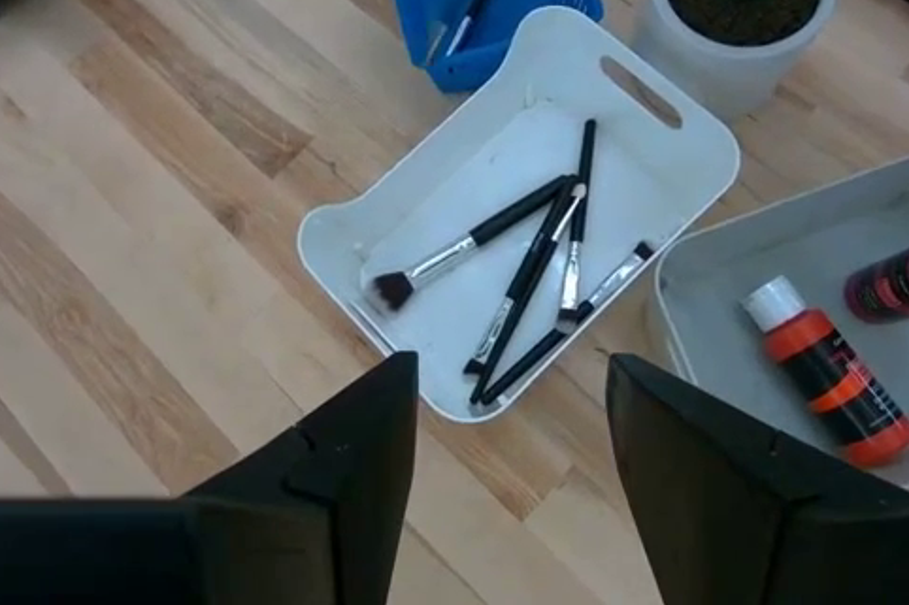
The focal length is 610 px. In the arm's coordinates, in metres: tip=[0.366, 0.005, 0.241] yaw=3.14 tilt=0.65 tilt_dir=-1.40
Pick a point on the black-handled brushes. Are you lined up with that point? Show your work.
Black-handled brushes: pixel (536, 268)
Spot straight below the gripper: (535, 428)
Error right in the picture ≈ 0.003 m
Error up in the picture ≈ 0.091 m
Picture right, in the arm's axes = (cos(yaw), sin(yaw)) = (cos(3.14), sin(3.14)) = (-1.000, 0.002)
Picture up, in the arm's axes = (-sin(yaw), cos(yaw)) = (-0.002, -1.000)
Move = error right * picture right + error up * picture up = 0.003 * (-1.000, 0.002) + 0.091 * (-0.002, -1.000) = (-0.003, -0.091) m
New position = tip + move = (0.366, 0.005) + (-0.003, -0.091) = (0.363, -0.086) m
Distance to move = sqrt((-0.003)^2 + (-0.091)^2) = 0.091 m
Lined up (within 0.02 m)? 0.091 >= 0.02, so no
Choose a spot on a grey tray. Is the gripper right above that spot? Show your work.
Grey tray: pixel (740, 362)
Spot straight below the gripper: (535, 428)
Error right in the picture ≈ 0.115 m
Error up in the picture ≈ 0.035 m
Picture right, in the arm's axes = (cos(yaw), sin(yaw)) = (cos(3.14), sin(3.14)) = (-1.000, 0.002)
Picture up, in the arm's axes = (-sin(yaw), cos(yaw)) = (-0.002, -1.000)
Move = error right * picture right + error up * picture up = 0.115 * (-1.000, 0.002) + 0.035 * (-0.002, -1.000) = (-0.115, -0.035) m
New position = tip + move = (0.366, 0.005) + (-0.115, -0.035) = (0.251, -0.030) m
Distance to move = sqrt((-0.115)^2 + (-0.035)^2) = 0.120 m
Lined up (within 0.02 m)? 0.120 >= 0.02, so no
